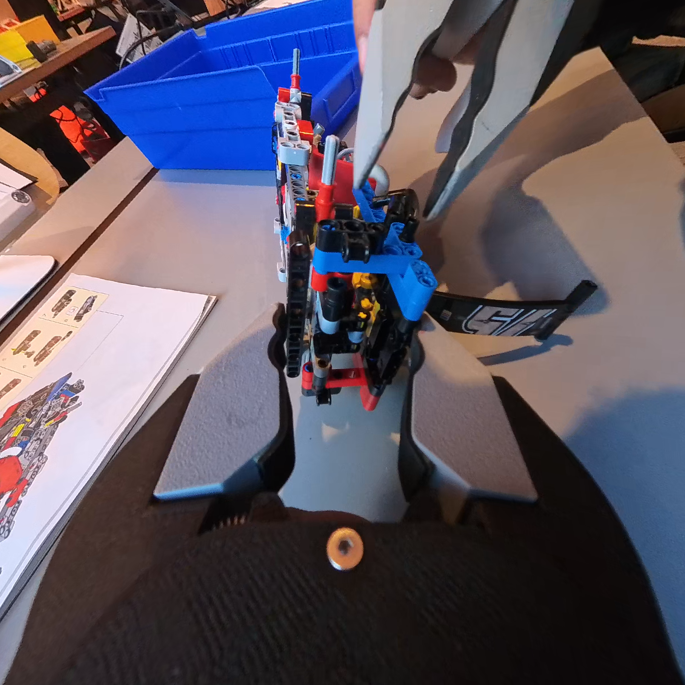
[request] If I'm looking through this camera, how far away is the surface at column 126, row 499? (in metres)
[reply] 0.062
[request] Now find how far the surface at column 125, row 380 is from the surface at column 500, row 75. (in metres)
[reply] 0.295
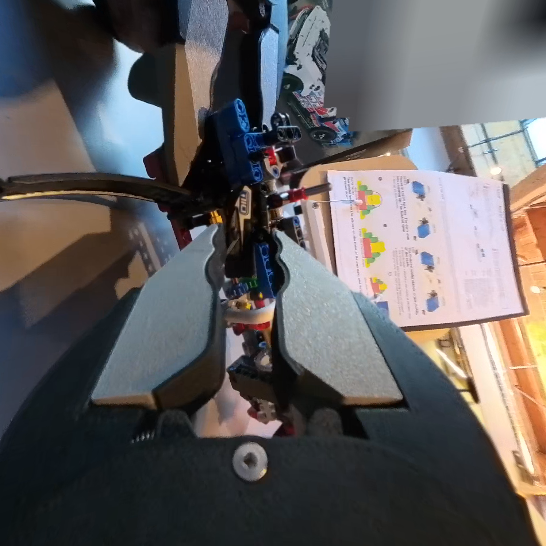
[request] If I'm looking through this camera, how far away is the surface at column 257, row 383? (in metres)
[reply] 0.196
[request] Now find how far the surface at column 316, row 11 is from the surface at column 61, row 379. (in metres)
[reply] 0.814
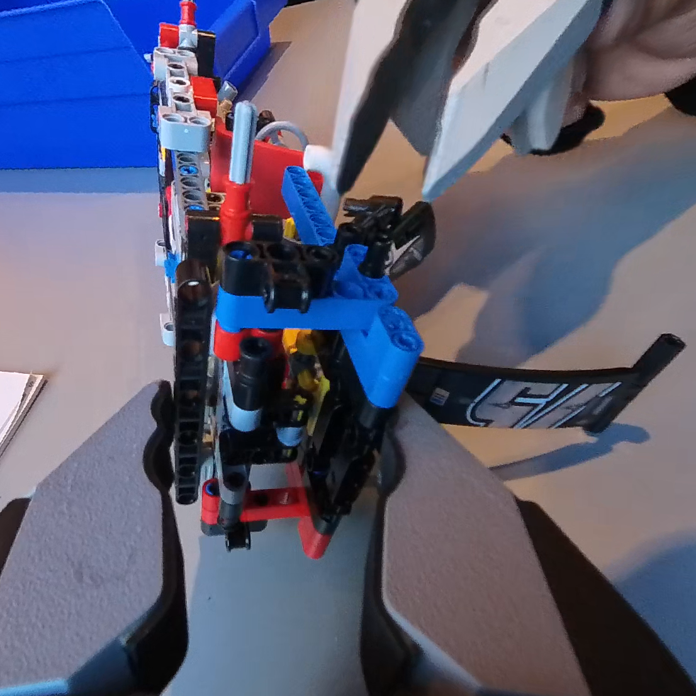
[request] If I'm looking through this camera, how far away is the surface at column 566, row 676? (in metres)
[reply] 0.062
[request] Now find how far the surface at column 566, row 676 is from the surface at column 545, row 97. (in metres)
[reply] 0.171
